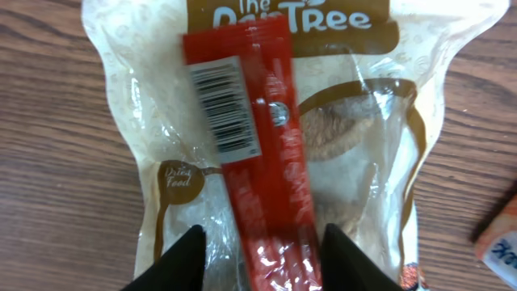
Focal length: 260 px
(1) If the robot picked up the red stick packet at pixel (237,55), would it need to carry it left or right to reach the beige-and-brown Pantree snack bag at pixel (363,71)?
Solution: Right.
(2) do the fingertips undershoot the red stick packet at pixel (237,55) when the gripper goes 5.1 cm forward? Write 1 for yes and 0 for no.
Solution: 0
